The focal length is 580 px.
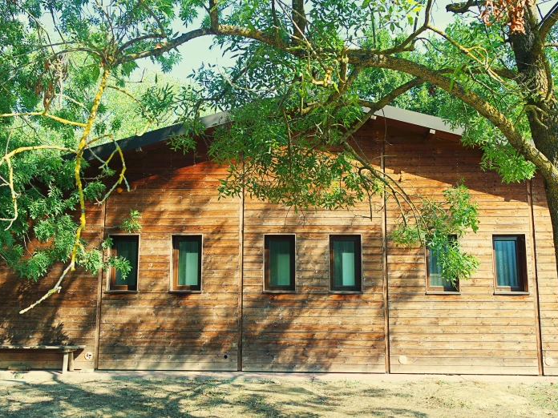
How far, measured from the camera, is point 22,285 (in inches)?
414

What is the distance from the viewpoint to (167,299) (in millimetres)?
10338

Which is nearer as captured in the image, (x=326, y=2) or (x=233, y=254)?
(x=326, y=2)

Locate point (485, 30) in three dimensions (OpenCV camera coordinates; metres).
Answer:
(1.71, -1.49, 4.76)

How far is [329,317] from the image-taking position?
399 inches

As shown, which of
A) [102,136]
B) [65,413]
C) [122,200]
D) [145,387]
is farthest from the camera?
[122,200]

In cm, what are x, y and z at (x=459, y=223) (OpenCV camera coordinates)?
(198, 16, 626)

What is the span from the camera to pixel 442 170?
405 inches

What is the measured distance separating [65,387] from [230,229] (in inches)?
147

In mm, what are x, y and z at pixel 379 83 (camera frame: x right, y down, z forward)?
(3912, -4877, 22331)

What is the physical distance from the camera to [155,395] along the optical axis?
844 cm

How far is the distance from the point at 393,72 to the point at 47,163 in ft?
51.4

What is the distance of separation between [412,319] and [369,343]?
2.80 ft

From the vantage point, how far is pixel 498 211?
10.1 m

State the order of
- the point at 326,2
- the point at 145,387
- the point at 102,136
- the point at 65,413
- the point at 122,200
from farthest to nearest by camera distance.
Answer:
the point at 122,200 → the point at 145,387 → the point at 65,413 → the point at 326,2 → the point at 102,136

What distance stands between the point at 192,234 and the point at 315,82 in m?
6.48

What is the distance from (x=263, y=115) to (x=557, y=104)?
9.50 ft

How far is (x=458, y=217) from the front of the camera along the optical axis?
20.7 ft

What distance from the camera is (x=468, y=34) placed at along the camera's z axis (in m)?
4.94

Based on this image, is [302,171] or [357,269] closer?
[302,171]

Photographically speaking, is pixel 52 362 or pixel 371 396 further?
pixel 52 362

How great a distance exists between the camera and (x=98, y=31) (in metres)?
7.91

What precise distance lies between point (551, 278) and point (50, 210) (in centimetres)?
865
